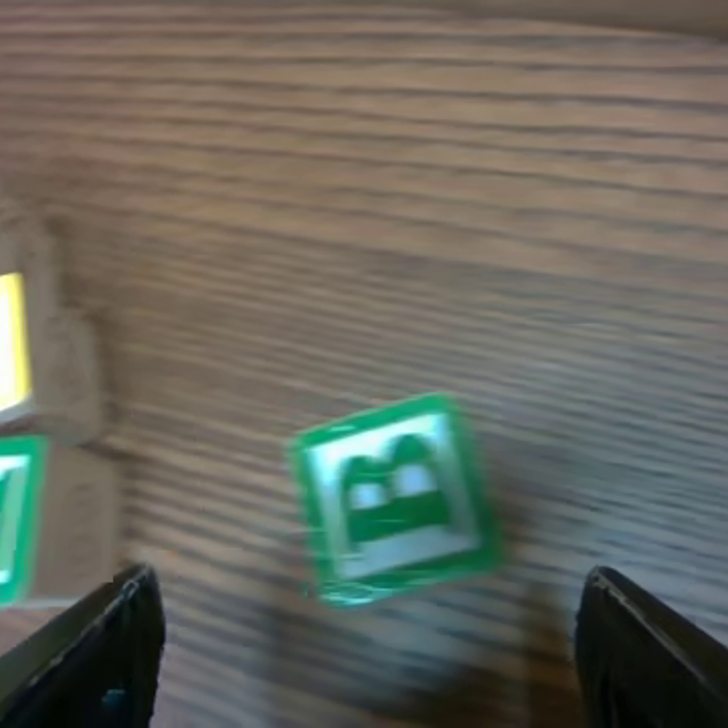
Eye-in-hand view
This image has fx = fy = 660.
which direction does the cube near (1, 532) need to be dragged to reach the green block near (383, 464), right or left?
Right.
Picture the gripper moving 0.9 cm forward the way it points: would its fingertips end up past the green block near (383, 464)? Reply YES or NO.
NO.
